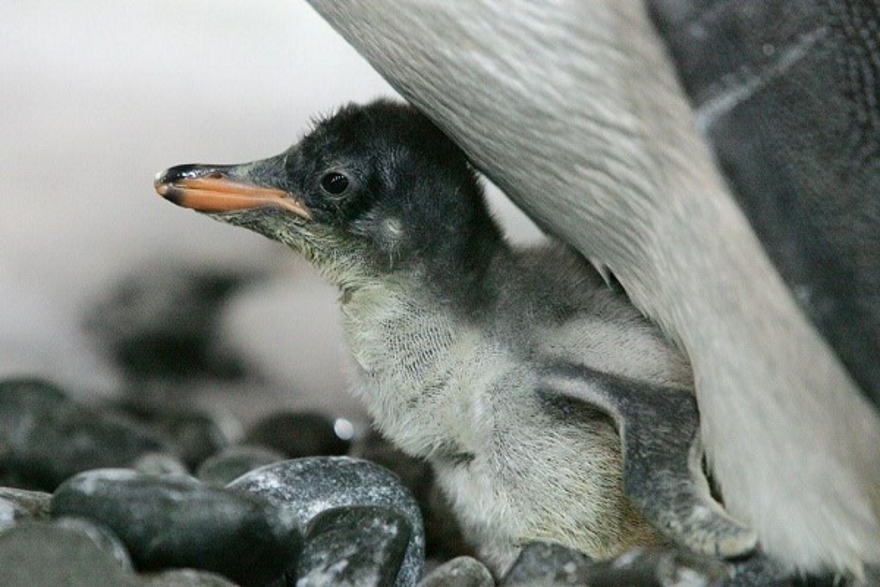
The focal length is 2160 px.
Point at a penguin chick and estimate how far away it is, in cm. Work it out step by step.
Pixel: (481, 339)
Opposite edges: (288, 150), (745, 551)
Size in pixels = sqrt((745 - 288)^2 + (551 - 150)^2) = 608 px
True size: about 17.0 cm
Distance = focal length * true size / size in pixels = 2160 * 17.0 / 608 = 60.4 cm
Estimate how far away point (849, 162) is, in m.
0.506
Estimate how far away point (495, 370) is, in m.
0.596
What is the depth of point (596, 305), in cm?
60.4
